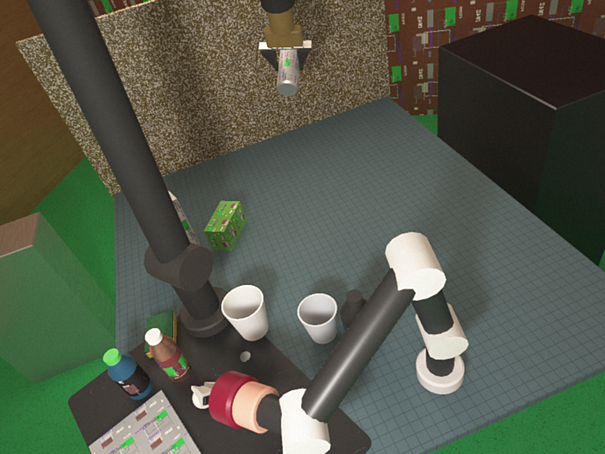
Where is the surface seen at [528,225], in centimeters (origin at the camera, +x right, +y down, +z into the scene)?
(54.4, -0.3, 105.7)

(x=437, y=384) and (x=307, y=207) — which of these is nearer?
(x=437, y=384)

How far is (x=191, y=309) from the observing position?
38.20 inches

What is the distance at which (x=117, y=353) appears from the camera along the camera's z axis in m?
0.850

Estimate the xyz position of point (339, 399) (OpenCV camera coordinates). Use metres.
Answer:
(0.052, 0.237, 0.603)

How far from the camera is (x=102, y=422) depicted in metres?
0.897

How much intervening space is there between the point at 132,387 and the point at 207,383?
220mm

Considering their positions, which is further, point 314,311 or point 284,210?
point 284,210

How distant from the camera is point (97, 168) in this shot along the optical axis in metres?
1.452

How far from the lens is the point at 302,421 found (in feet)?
1.941

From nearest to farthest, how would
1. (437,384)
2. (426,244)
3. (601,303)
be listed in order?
(426,244) < (437,384) < (601,303)

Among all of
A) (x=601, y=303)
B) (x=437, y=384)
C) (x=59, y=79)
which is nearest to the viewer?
(x=437, y=384)

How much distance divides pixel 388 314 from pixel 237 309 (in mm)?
469

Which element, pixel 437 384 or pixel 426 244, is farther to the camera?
pixel 437 384

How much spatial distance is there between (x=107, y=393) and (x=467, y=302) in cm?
79.9

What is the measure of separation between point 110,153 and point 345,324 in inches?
20.15

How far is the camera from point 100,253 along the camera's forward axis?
2.710 m

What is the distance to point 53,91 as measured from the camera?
1.273m

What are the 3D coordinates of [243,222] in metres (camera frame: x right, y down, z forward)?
(-0.170, -0.014, 1.257)

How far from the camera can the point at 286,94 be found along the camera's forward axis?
42.34 inches

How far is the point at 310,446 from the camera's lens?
1.939 ft

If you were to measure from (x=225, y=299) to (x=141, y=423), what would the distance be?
0.949 feet

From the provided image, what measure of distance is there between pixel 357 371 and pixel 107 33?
1.152m
